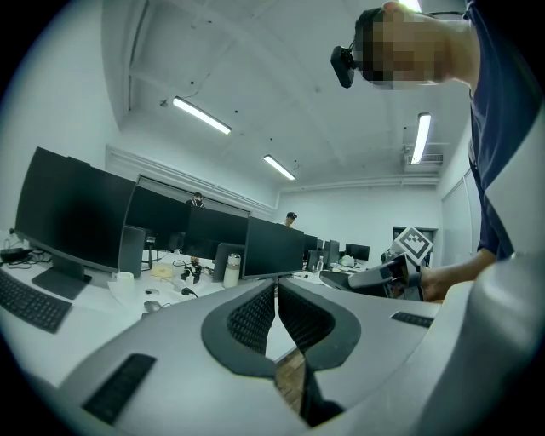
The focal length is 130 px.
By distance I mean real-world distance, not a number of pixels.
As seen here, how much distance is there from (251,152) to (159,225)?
341.9cm

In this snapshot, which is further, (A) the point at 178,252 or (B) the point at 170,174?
(B) the point at 170,174

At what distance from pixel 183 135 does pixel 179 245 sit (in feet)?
10.261

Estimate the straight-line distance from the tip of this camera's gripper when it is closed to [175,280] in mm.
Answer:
743

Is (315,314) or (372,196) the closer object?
(315,314)

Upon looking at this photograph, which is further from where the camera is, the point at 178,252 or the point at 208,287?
the point at 178,252

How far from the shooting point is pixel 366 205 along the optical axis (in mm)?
3068

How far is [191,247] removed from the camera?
2.650ft

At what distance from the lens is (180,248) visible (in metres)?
0.852

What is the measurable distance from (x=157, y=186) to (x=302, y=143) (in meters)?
3.735

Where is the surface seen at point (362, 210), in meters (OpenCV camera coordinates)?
(2.446, -0.192, 3.116)

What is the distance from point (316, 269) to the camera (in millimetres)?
1534

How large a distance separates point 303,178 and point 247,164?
6.628 feet

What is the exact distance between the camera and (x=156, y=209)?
63.5cm

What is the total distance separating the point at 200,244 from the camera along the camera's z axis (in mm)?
837

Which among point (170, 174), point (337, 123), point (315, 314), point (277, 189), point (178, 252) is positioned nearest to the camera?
point (315, 314)

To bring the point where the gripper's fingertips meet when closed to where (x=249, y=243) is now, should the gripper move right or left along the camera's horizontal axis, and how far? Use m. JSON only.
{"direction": "left", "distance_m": 0.129}

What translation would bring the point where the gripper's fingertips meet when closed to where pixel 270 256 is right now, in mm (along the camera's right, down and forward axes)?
(-24, 172, 613)

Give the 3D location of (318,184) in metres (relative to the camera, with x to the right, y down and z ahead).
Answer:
(1.484, -1.084, 3.965)

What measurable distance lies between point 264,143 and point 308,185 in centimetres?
202.1

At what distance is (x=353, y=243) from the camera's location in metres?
3.063

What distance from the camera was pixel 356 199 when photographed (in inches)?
129.04

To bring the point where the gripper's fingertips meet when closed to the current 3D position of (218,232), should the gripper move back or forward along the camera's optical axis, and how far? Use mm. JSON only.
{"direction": "forward", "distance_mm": 796}

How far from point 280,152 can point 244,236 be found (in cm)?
312.9

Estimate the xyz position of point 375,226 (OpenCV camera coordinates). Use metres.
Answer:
(2.640, 0.217, 2.821)

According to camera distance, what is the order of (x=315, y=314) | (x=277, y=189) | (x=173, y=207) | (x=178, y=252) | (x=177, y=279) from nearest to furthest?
(x=315, y=314), (x=177, y=279), (x=173, y=207), (x=178, y=252), (x=277, y=189)

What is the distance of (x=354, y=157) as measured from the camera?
2.920m
